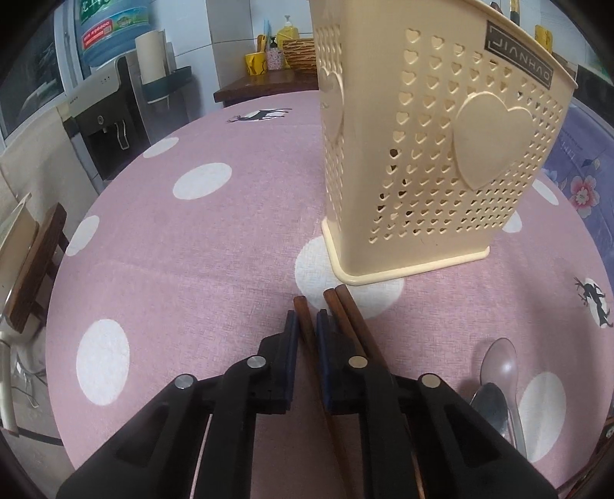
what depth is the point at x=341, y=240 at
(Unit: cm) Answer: Roughly 12.6 centimeters.
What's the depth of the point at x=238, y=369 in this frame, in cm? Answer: Roughly 7.3 centimeters.
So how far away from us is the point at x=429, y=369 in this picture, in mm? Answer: Roughly 107 millimeters.
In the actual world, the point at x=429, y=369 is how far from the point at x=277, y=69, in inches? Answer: Roughly 42.4 inches.
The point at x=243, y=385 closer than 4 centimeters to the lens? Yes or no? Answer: No.
